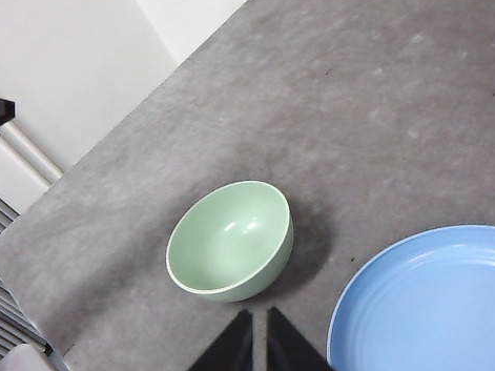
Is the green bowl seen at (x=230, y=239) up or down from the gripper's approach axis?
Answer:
In gripper coordinates, the vertical direction toward the green bowl seen at (x=230, y=239) is down.
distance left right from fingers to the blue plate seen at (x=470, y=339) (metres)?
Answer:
Relative to the jaws, the side-to-side position of the blue plate seen at (x=470, y=339) is 0.159 metres to the right.
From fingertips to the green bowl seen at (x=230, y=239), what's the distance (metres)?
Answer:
The gap between the jaw tips and the green bowl seen at (x=230, y=239) is about 0.408 metres.
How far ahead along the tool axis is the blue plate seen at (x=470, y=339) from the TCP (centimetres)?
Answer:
Measured along the approach axis, the fingertips are short of the blue plate seen at (x=470, y=339) by 19.3 centimetres.
